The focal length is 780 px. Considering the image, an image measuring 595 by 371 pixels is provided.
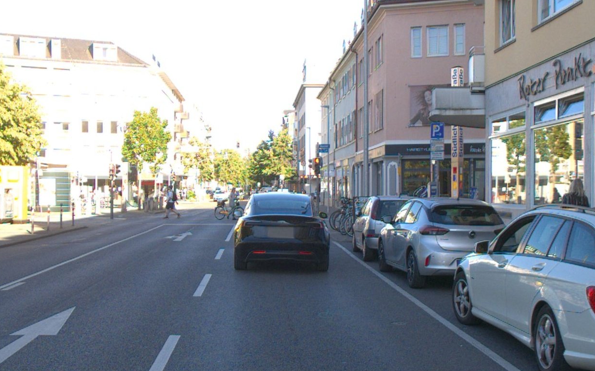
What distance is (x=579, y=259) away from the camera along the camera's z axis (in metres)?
6.58

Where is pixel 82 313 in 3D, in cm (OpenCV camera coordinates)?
(-269, 153, 969)

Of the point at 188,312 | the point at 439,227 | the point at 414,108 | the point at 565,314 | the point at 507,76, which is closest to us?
the point at 565,314

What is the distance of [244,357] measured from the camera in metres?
7.28

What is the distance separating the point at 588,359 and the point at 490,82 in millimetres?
18273

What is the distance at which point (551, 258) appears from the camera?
22.8 feet

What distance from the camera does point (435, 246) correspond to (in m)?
12.4

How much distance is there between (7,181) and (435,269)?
87.0ft

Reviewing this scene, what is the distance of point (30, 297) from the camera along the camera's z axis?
11.1 metres

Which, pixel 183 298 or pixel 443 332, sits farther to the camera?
pixel 183 298

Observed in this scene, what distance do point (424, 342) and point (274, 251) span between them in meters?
6.28

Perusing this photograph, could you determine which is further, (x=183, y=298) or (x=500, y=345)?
(x=183, y=298)

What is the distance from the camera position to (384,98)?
4330 cm

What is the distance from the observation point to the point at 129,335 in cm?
821

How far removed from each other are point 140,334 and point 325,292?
423 cm

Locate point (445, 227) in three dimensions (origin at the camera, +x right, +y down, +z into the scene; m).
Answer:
(2.33, 0.64, 12.39)

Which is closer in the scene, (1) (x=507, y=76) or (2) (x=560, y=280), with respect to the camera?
(2) (x=560, y=280)

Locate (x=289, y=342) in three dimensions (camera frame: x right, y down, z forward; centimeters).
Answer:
(-8, 155, 802)

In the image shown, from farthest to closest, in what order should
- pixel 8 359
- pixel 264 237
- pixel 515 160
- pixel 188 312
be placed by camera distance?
pixel 515 160 > pixel 264 237 > pixel 188 312 > pixel 8 359

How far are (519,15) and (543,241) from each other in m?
14.7

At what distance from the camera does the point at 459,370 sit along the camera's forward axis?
6.94 meters

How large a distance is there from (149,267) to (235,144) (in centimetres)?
6474

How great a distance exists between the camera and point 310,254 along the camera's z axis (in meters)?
14.2
